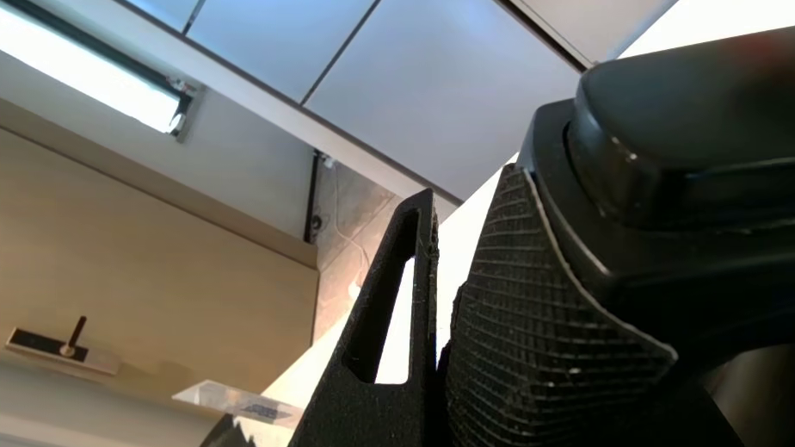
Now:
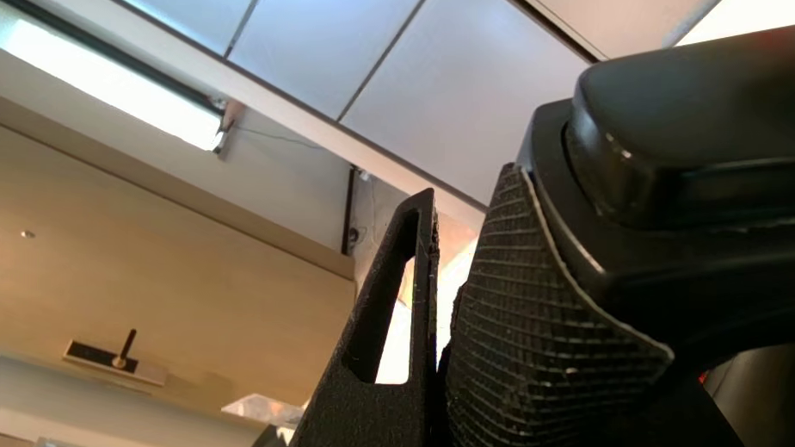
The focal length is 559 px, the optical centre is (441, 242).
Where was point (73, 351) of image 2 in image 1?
[17, 339]
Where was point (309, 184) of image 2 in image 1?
[271, 171]
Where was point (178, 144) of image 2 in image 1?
[133, 125]
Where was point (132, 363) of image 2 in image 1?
[81, 352]
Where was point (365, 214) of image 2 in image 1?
[328, 202]
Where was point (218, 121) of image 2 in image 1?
[176, 102]
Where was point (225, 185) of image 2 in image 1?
[183, 169]
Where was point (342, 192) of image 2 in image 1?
[305, 178]
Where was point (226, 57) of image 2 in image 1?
[185, 34]
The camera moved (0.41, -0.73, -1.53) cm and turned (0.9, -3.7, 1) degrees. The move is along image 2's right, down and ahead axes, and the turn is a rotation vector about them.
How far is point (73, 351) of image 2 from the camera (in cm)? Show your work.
Same point in image 1: (17, 339)
Lens distortion: small
Without the rotation = (17, 339) rotated by (-0.9, 3.7, -1) degrees = (72, 350)
Parallax in x = 72 - 73 = -1 px, too small to triangulate
Depth by eye ≈ 216.1 cm
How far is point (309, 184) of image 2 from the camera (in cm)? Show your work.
Same point in image 1: (271, 171)
Lens distortion: small
Without the rotation = (271, 171) rotated by (-0.9, 3.7, -1) degrees = (309, 184)
Parallax in x = 309 - 309 = 0 px, too small to triangulate
Depth by eye ≈ 408.2 cm
